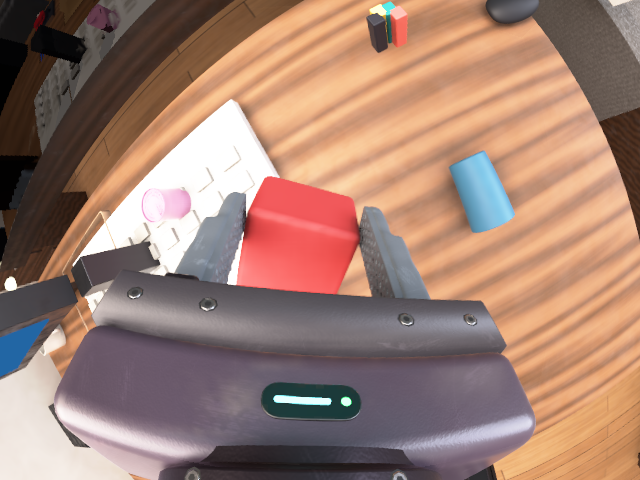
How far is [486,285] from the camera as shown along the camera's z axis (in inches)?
15.19

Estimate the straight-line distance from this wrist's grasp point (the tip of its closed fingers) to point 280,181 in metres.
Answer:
0.031

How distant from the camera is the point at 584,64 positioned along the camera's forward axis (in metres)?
0.567

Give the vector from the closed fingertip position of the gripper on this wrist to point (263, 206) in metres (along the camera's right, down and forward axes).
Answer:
(-0.019, -0.003, -0.015)

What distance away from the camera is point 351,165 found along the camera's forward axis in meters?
0.410

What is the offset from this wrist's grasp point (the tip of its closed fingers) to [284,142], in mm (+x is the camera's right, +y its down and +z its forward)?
(-44, -132, 266)

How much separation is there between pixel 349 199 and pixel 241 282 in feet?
0.272

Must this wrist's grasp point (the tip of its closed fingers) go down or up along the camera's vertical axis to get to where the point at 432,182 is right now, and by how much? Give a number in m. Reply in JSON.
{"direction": "up", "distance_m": 0.065}

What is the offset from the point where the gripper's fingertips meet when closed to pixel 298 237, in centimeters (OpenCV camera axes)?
(-0.2, 1.2, -1.2)

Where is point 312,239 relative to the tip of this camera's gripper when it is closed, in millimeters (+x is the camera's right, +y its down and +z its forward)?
(5, 13, -12)

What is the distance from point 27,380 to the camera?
147.2cm

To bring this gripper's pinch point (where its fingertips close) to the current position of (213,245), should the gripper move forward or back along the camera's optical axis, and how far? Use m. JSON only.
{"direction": "back", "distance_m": 0.053}

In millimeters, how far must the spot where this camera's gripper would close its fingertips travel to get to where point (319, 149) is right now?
280

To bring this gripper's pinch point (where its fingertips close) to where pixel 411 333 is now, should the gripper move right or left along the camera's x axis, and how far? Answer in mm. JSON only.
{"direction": "right", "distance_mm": 32}

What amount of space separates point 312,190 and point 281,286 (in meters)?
0.061

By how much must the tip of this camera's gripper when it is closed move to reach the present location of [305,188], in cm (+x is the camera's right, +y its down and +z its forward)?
(0.0, -1.8, 1.7)

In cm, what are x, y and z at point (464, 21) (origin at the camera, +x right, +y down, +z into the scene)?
(21.9, -33.2, 33.2)

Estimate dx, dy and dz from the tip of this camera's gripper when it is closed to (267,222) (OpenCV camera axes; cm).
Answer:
(-1.7, 0.5, -1.7)

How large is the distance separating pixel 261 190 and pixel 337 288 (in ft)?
0.230

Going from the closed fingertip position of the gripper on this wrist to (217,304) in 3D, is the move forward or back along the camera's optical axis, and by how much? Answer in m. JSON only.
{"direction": "back", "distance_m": 0.094}
